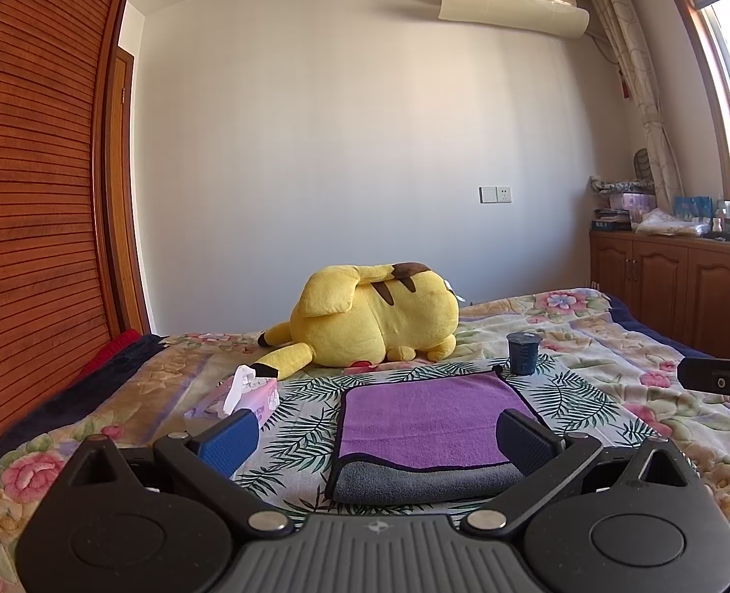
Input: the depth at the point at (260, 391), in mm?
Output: It's roughly 523 mm from the lens.
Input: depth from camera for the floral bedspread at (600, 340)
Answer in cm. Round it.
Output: Around 75 cm.
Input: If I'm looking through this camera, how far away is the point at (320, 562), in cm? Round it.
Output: That's 5 cm.
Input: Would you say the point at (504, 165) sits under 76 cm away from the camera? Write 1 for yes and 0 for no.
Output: 0
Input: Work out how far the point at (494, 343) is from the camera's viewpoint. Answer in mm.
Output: Approximately 831 mm.
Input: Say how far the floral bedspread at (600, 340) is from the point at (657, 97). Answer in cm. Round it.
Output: It's about 155 cm.
